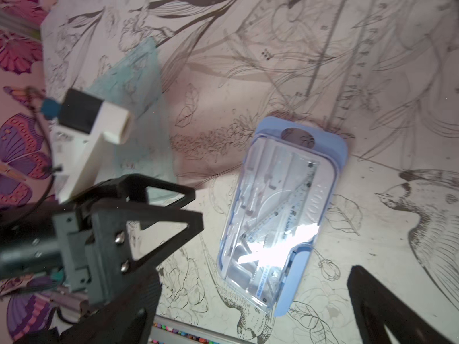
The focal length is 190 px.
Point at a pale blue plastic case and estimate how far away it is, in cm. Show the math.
Location: (288, 175)
Edge pixels: (243, 296), (308, 126)
Apparent span = √((308 - 243)² + (296 - 126)²) = 182 px
True span ≈ 20.2 cm
Depth = focal length × true span / apparent span = 190 × 20.2 / 182 = 21.1 cm
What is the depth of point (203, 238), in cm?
29.1
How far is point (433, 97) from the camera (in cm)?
16.6
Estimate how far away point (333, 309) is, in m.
0.210
